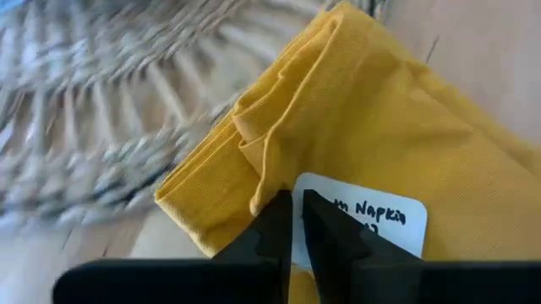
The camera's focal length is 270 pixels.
1. Depth estimate for point column 322, row 193, please.
The depth is 3.8 inches.
2. Estimate depth: point column 210, row 221.
It's about 3.8 inches away.
3. Looking at this photo, is point column 324, row 150 or point column 327, row 230 farther from where the picture was taken?
Point column 324, row 150, I'd say.
4. Is the separation between point column 317, row 169 and the camera under 7 inches?
Yes.
5. Estimate the distance from the camera to point column 424, row 151.
The depth is 4.2 inches.
6. depth from camera for point column 396, row 127
Around 4.2 inches.
7. If you measured straight from point column 424, row 151 to point column 327, row 230 with a ruler, what would you get?
approx 2.3 inches
